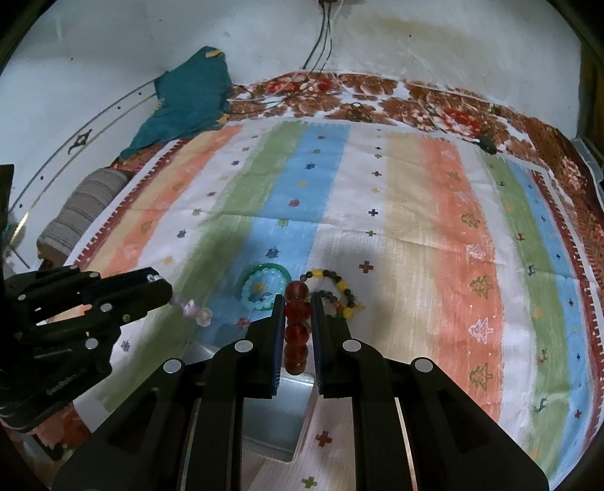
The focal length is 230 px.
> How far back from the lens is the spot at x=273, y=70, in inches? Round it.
30
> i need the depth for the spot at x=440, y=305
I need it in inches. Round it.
10
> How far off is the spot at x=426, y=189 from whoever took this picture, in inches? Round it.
16
